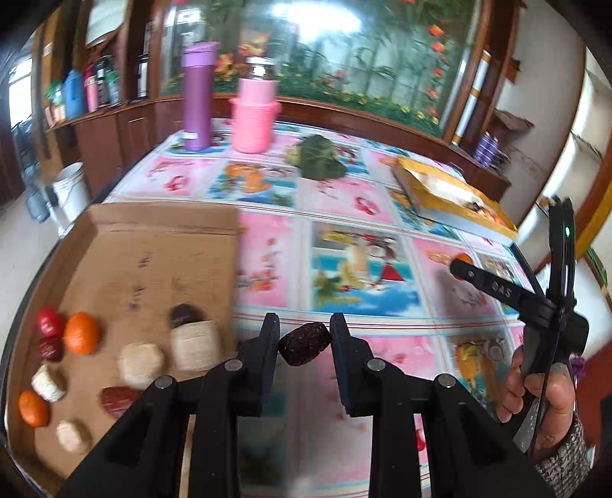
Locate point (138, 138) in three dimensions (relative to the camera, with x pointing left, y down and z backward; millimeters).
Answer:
(990, -712, -1006)

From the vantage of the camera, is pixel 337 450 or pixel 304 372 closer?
pixel 337 450

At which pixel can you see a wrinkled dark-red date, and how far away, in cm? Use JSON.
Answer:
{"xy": [304, 344], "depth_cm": 11.1}

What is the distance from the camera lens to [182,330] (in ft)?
0.45

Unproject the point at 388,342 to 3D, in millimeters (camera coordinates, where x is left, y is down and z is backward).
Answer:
(-76, 77, -197)

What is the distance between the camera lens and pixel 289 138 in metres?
0.48

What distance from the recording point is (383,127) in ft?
3.62

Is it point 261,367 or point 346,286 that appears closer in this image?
point 261,367

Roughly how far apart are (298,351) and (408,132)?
1.40m

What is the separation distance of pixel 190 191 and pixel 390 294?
0.29 metres

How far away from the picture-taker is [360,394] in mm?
67

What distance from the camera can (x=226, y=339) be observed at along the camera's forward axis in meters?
0.15

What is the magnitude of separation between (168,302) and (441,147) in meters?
1.55

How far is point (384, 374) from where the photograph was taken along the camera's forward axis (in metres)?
0.07

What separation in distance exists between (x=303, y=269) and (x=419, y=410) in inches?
7.34

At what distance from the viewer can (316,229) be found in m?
0.28

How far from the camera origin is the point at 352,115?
1.07m

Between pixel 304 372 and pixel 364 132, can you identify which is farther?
pixel 364 132
